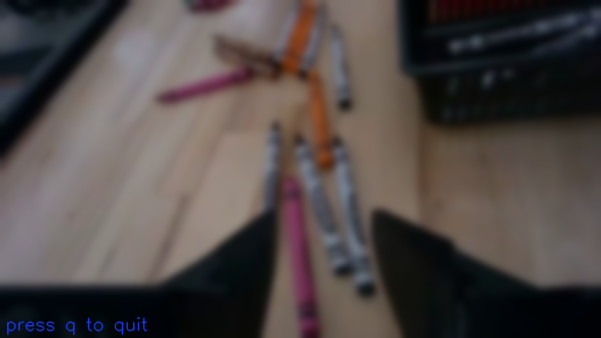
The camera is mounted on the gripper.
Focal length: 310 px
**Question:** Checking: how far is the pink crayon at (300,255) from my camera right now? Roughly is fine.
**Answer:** Around 153mm.

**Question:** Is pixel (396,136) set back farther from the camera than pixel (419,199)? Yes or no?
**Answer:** yes

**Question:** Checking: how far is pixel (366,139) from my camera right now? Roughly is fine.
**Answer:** Pixel (366,139) sits about 185mm away.

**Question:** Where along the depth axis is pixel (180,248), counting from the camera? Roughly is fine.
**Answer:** Its depth is about 182mm.

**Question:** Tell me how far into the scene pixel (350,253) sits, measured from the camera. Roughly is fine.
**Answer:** Looks like 146mm.

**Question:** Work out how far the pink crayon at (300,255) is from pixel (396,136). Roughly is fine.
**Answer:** I'd say 88mm.

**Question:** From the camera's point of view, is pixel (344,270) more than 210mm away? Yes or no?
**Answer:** no

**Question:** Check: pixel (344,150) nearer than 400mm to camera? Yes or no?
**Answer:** yes

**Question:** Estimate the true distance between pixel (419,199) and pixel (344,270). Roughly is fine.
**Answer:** Approximately 52mm.

